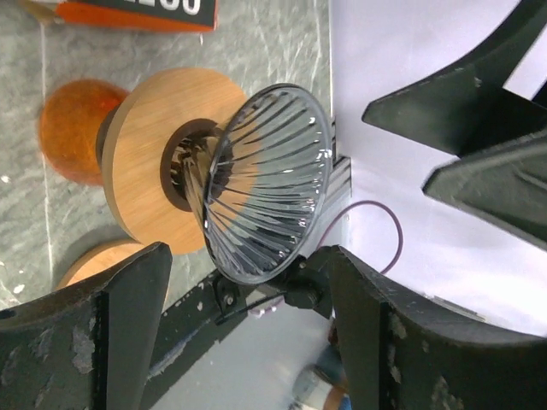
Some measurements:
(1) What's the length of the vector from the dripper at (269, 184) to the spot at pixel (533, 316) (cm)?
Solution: Around 66.8 centimetres.
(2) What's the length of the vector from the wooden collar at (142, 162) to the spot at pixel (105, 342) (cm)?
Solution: Around 13.2 centimetres.
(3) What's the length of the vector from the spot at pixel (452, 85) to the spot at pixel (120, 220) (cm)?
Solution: Around 21.2 centimetres.
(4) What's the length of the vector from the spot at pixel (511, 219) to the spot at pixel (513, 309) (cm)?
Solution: Around 64.5 centimetres.
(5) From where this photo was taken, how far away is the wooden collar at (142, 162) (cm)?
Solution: I'd say 20.3 centimetres.
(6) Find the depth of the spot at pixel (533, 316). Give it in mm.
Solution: I'd estimate 665 millimetres.
